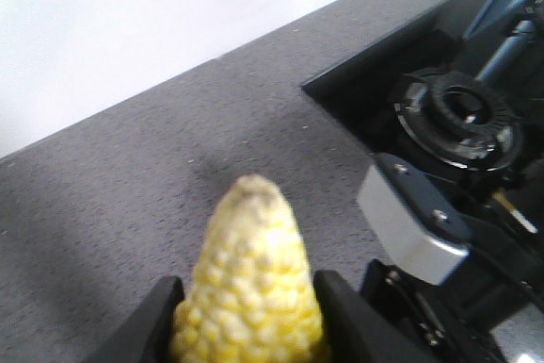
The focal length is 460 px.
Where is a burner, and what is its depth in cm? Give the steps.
Location: (449, 112)
Endpoints: (400, 82), (516, 156)
Span in the image = √((516 − 400)² + (156 − 82)²) = 138 px
Real span ≈ 17.7 cm
Depth = focal length × real span / span in the image = 460 × 17.7 / 138 = 59.0 cm
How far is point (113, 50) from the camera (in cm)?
48.2
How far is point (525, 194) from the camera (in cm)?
25.0
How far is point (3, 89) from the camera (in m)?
0.422
